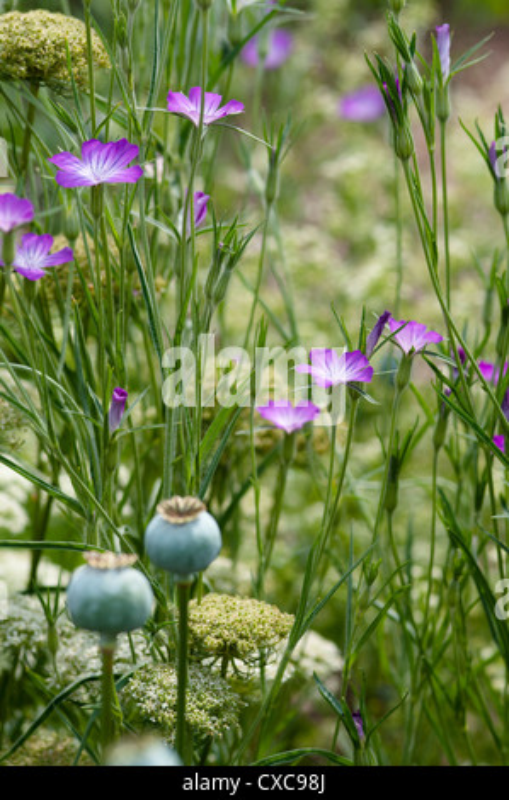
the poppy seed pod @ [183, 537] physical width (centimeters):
4
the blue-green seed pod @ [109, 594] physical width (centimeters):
4
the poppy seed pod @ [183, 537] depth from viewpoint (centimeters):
77
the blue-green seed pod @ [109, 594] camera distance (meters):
0.75
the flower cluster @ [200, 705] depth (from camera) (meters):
0.92
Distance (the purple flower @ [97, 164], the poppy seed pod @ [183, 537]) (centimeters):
26
